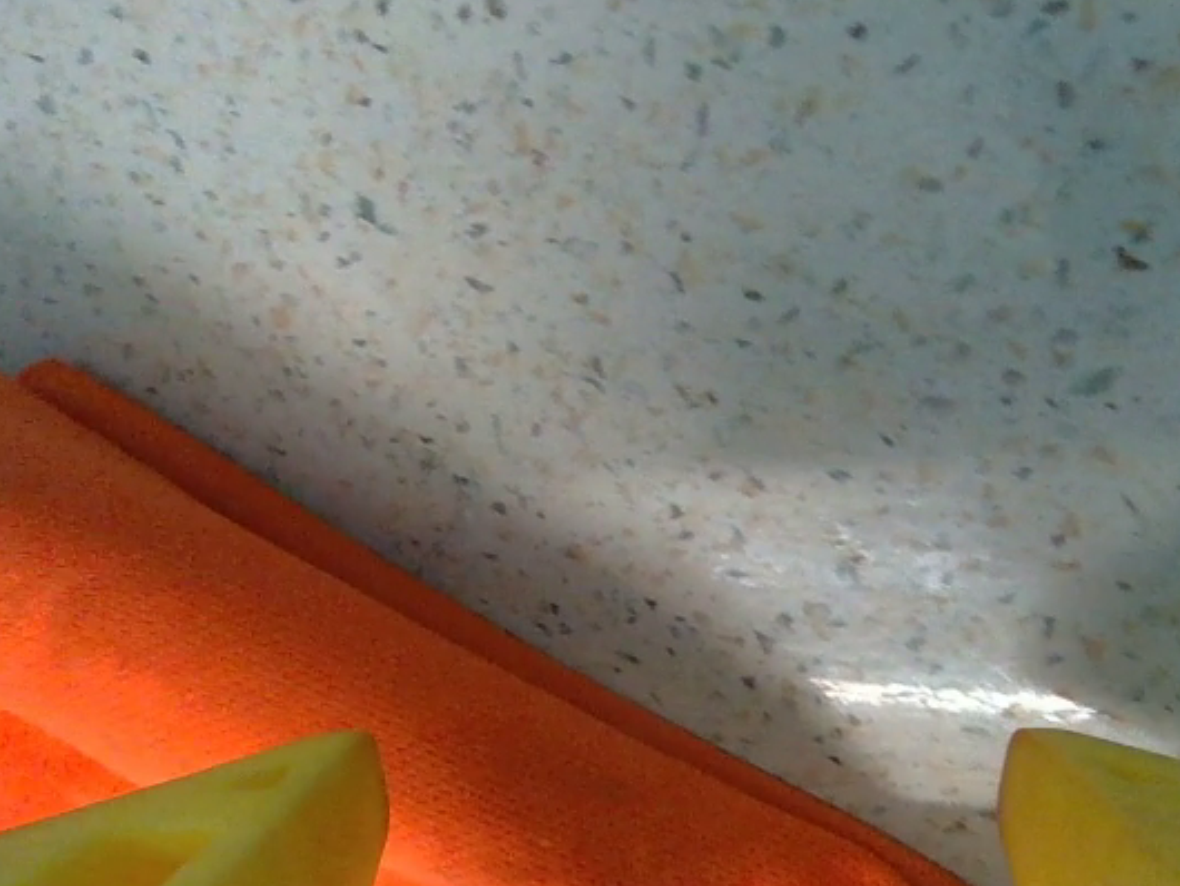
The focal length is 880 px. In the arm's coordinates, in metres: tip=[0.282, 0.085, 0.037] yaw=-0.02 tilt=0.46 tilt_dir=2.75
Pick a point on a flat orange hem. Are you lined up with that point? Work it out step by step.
Flat orange hem: at (410, 735)
Where the gripper would land: (779, 648)
Error right in the image: about -0.039 m
Error up in the image: about -0.006 m
Image right, in the arm's axes = (cos(yaw), sin(yaw)) = (cos(-0.02), sin(-0.02)) = (1.000, -0.020)
Image up, in the arm's axes = (-sin(yaw), cos(yaw)) = (0.020, 1.000)
Move = error right * image right + error up * image up = -0.039 * (1.000, -0.020) + (-0.006) * (0.020, 1.000) = (-0.039, -0.005) m
New position = tip + move = (0.282, 0.085) + (-0.039, -0.005) = (0.243, 0.080) m
Distance to move = sqrt((-0.039)^2 + (-0.005)^2) = 0.039 m
Lined up (within 0.02 m)? 0.039 >= 0.02, so no
